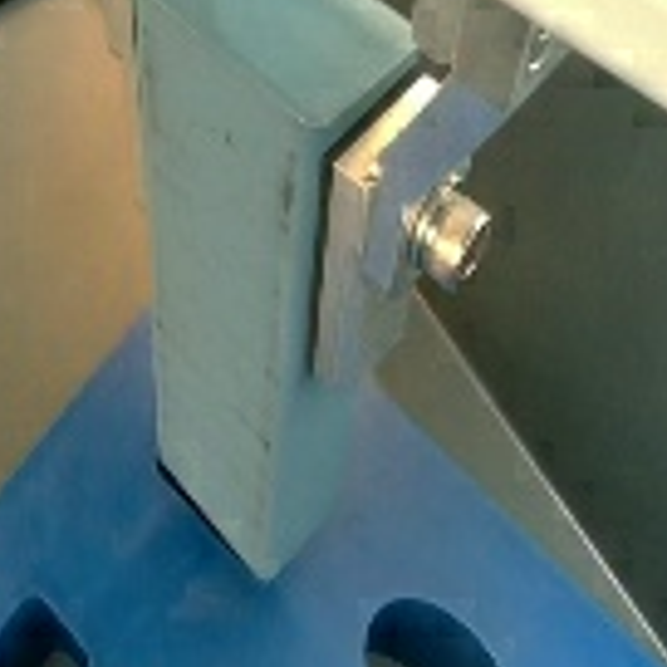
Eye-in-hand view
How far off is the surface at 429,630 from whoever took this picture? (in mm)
228 mm.
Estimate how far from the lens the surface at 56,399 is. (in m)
0.270 m.
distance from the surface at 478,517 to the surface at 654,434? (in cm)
7.4 cm.
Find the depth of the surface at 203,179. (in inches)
5.1 in.
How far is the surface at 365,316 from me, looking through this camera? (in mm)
131 mm.
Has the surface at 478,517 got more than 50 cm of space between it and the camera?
No.
